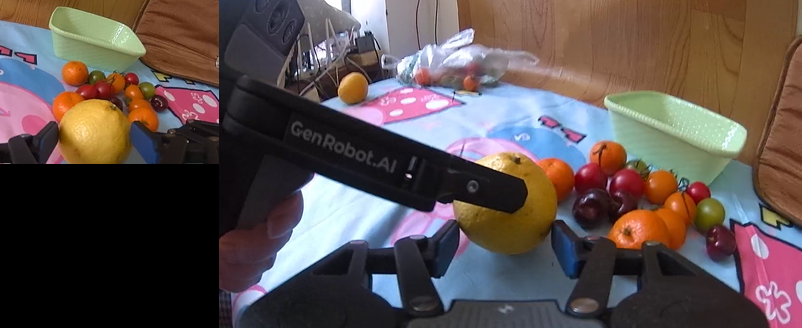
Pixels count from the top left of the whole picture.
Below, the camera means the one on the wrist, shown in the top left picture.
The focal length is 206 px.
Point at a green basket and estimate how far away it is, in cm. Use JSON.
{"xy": [95, 43], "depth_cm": 30.6}
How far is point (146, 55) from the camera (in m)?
0.46
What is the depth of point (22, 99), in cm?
23.2
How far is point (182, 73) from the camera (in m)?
0.43
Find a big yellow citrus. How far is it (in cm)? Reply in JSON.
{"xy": [94, 135], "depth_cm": 13.1}
